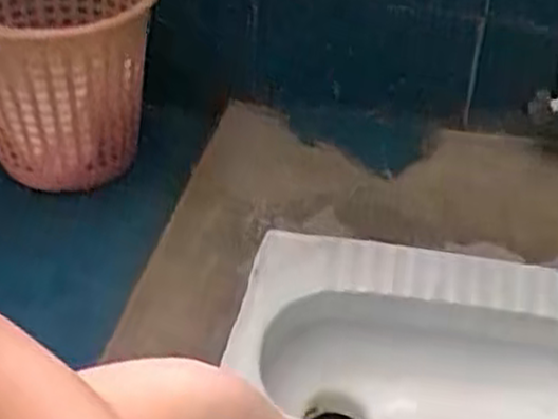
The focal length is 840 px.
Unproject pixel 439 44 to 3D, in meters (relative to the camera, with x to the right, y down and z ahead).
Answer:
(0.177, -0.181, 0.926)

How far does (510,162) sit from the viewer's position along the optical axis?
1147 mm

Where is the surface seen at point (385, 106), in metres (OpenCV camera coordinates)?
(0.142, -0.137, 1.126)

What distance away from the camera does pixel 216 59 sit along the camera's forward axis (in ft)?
4.182

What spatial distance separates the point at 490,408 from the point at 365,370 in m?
0.153

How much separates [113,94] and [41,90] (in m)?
0.096

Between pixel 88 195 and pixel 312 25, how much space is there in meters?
0.365

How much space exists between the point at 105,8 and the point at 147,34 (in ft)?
0.249

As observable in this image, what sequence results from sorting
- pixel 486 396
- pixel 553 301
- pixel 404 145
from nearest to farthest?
pixel 486 396 < pixel 553 301 < pixel 404 145

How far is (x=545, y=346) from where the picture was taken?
3.143 ft

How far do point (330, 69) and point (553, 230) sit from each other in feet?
1.189

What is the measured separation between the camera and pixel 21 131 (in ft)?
3.508

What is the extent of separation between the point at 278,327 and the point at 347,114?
339mm

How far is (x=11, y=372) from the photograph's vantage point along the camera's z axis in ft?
1.020

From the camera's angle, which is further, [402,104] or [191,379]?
[402,104]

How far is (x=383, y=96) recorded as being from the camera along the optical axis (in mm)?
1111

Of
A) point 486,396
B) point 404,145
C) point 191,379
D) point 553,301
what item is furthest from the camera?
point 404,145

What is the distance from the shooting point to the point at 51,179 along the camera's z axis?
111.0 cm

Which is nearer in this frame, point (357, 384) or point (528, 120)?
point (357, 384)

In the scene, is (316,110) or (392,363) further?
(316,110)

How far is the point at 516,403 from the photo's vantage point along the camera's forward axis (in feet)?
3.054

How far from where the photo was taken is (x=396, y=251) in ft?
3.570

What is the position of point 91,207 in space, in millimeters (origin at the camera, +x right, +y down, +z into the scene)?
(-244, -1, 1127)
